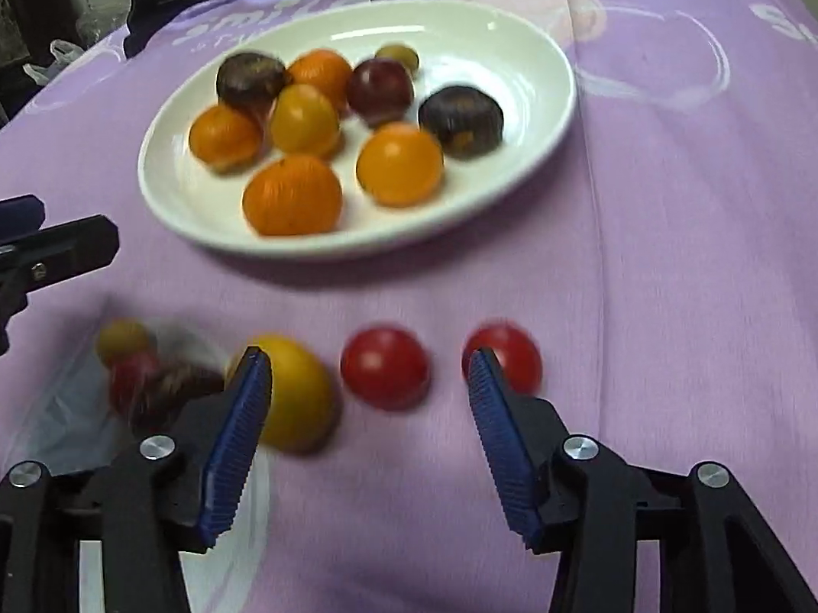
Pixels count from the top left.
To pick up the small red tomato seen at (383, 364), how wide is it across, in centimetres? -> 3.0 cm.
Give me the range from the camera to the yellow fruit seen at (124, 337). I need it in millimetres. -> 185 mm.
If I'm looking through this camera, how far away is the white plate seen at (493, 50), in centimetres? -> 28.8 cm.
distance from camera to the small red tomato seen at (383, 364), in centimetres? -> 14.9 cm.
